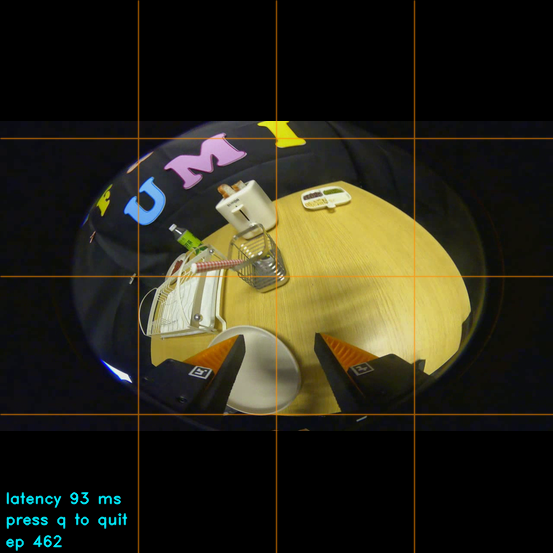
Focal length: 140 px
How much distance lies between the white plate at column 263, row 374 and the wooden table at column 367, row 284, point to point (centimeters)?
~23 cm
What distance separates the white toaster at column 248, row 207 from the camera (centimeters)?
~30 cm
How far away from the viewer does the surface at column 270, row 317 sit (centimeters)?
~24 cm
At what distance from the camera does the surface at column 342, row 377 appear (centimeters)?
~6 cm
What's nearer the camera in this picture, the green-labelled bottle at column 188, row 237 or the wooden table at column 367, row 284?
the wooden table
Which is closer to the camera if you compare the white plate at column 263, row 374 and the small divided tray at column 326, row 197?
the white plate
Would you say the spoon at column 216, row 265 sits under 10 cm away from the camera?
no
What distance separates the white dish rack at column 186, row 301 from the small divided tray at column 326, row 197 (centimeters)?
~58 cm
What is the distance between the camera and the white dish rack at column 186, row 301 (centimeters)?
~38 cm
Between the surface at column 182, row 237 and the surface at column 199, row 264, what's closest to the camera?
the surface at column 199, row 264
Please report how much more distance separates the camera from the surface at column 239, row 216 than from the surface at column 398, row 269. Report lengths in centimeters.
~15 cm
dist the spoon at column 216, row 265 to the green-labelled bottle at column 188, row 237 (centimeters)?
~38 cm
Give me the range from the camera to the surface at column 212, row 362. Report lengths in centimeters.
~8 cm
